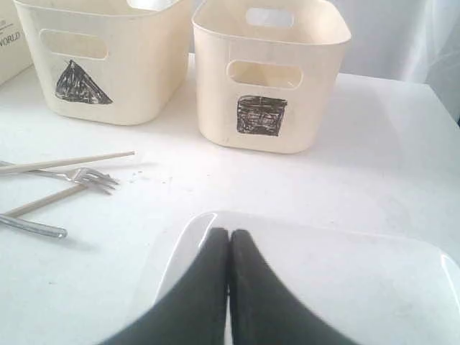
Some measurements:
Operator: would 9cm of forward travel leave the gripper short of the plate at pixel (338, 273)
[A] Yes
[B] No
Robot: A
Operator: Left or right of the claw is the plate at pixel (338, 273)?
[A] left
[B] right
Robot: B
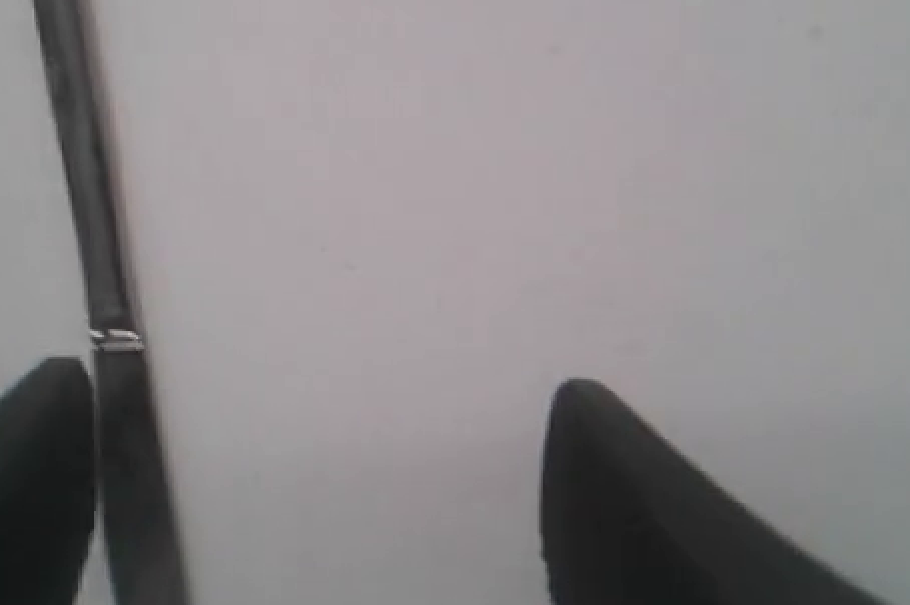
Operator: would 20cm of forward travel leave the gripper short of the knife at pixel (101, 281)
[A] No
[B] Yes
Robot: A
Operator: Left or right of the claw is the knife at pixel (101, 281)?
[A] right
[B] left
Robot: B
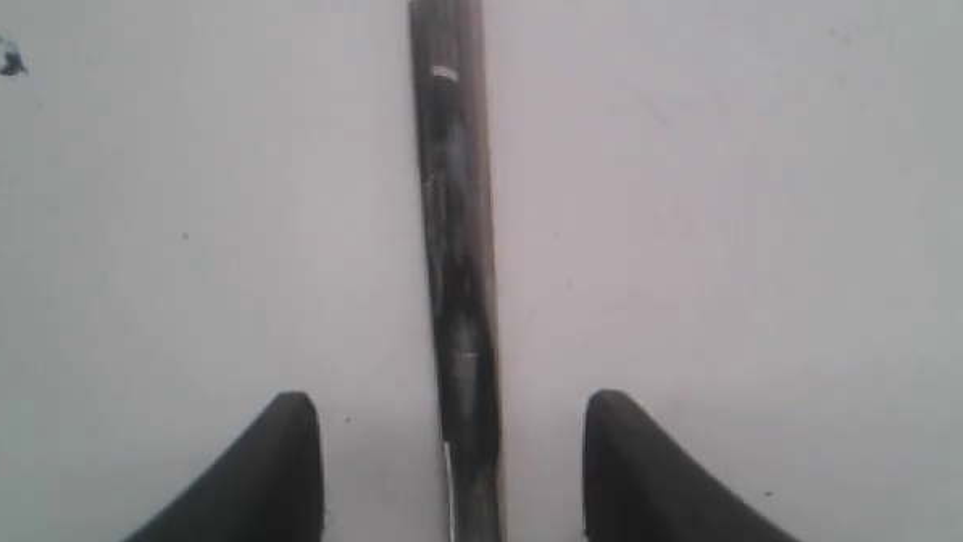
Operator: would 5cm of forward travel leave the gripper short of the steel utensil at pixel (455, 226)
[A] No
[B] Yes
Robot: A
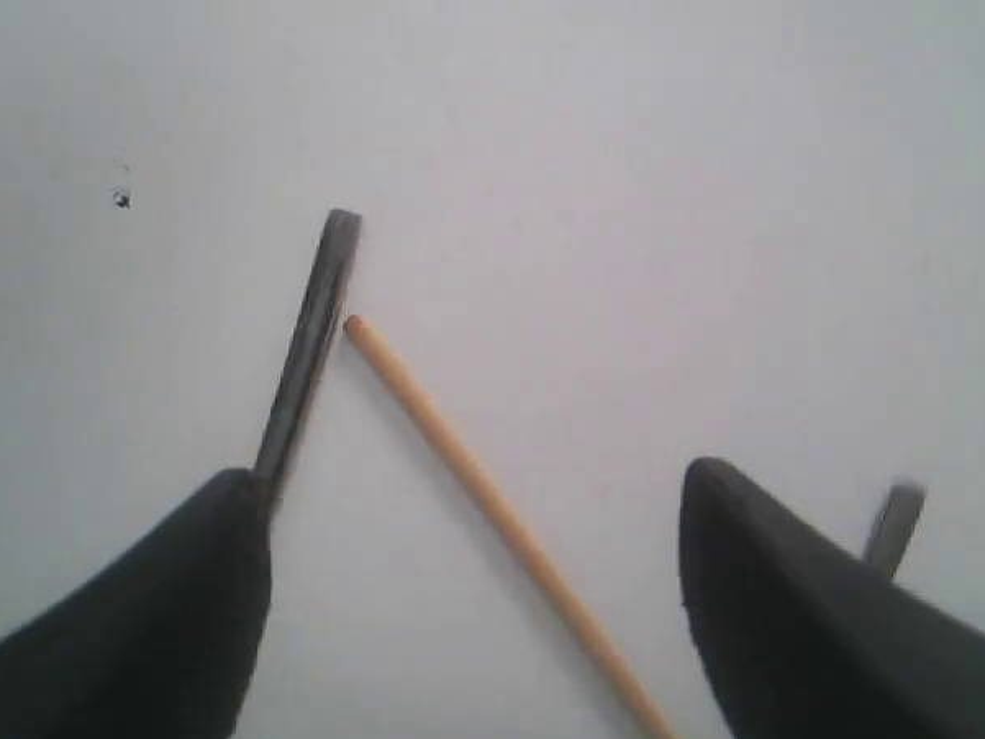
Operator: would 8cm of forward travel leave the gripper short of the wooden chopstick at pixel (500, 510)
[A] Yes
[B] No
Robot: A
